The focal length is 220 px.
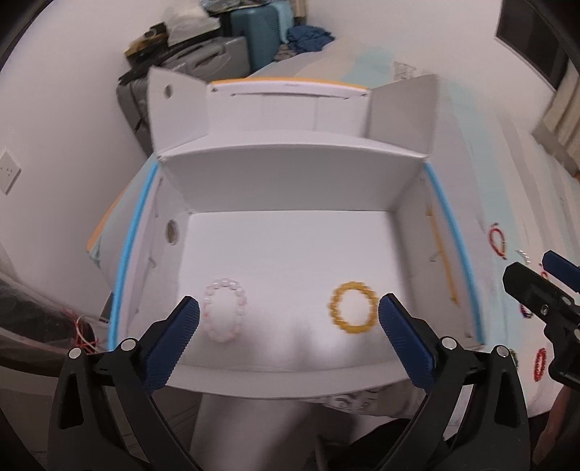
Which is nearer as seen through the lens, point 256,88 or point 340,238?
point 340,238

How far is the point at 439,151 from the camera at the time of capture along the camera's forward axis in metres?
0.436

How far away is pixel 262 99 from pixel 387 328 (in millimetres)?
445

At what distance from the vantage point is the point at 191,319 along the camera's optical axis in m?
0.099

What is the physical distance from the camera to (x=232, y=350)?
0.240 meters

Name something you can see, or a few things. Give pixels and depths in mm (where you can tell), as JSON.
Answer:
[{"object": "pink bead bracelet", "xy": [226, 311]}, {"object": "white box", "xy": [290, 249], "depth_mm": 302}, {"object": "yellow bead bracelet", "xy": [352, 308]}]

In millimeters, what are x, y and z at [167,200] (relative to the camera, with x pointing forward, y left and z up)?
(251, 154, 48)

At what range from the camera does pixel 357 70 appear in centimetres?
65.3

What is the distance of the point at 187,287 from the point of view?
0.274 meters

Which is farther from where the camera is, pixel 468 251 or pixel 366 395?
pixel 468 251

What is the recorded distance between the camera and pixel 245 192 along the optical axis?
29.3cm

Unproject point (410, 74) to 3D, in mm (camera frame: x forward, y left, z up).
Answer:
(658, -530, 711)

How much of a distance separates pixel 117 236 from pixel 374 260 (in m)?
0.451

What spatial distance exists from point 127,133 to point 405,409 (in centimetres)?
104.5

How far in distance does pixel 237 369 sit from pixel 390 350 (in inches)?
7.62

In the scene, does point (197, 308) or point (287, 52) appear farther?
point (287, 52)

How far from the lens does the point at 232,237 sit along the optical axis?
1.017 ft

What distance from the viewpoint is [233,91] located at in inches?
14.61
